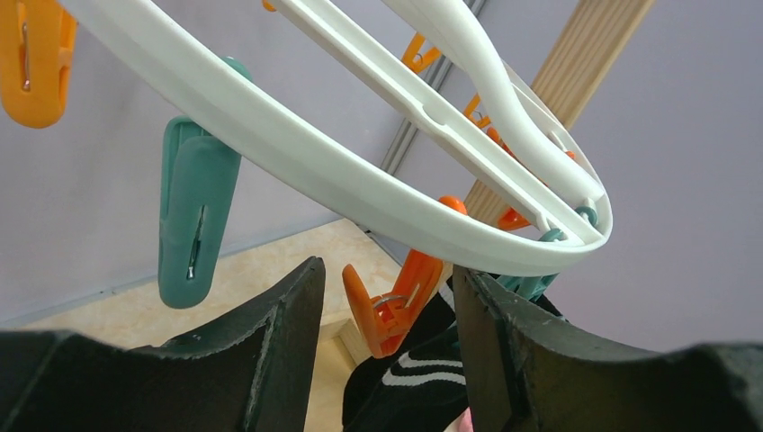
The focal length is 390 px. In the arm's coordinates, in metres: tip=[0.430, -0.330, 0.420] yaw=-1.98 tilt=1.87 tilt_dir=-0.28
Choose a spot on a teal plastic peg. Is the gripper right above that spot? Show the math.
Teal plastic peg: at (200, 161)
Going straight down, the gripper lands at: (367, 304)
Error right in the image ≈ -0.066 m
Error up in the image ≈ -0.020 m, ignoring height (the point only appears above the landing spot because of the viewpoint)
Image right, in the arm's axes = (cos(yaw), sin(yaw)) = (cos(-1.98), sin(-1.98)) = (-0.398, -0.917)
Image up, in the arm's axes = (-sin(yaw), cos(yaw)) = (0.917, -0.398)
Move = error right · image right + error up · image up = -0.066 · (-0.398, -0.917) + (-0.020) · (0.917, -0.398) = (0.008, 0.068) m
Target = tip + move = (0.430, -0.330) + (0.008, 0.068) = (0.438, -0.262) m
Length of the move = √(0.008² + 0.068²) = 0.068 m
Lined up (within 0.02 m)? 0.068 ≥ 0.02, so no
